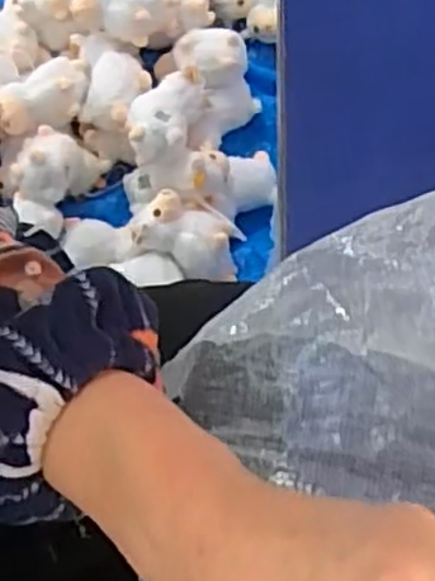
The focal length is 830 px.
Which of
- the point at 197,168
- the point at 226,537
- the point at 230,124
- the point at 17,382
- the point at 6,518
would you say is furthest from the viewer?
the point at 230,124

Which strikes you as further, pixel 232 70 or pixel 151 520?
pixel 232 70

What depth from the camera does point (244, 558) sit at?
241mm

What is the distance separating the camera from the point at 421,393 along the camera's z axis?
0.342 m

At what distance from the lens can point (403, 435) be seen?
334 millimetres

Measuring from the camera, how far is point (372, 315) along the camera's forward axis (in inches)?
13.54

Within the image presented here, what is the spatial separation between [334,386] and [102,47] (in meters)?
0.672

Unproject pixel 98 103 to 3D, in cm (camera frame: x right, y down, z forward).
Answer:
(-13.2, -20.7, 89.5)

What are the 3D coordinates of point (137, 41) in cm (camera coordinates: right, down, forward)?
(-9.1, -28.3, 91.6)

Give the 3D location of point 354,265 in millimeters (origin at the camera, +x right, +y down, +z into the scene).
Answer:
(56, -11, 342)

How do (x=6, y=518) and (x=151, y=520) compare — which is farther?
(x=6, y=518)

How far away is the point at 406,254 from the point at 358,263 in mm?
20

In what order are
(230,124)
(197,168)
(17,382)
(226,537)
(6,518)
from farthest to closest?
(230,124), (197,168), (6,518), (17,382), (226,537)

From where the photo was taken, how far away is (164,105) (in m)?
0.875

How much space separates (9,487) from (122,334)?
0.208 feet

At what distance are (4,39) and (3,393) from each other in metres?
0.700

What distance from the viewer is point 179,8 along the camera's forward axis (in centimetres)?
92.1

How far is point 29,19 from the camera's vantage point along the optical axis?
2.971ft

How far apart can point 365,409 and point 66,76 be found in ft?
2.106

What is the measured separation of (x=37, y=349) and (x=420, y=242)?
15.5 cm

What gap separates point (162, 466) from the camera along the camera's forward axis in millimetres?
265

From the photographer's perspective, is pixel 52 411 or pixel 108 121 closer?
pixel 52 411

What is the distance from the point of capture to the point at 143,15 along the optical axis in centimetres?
87.9
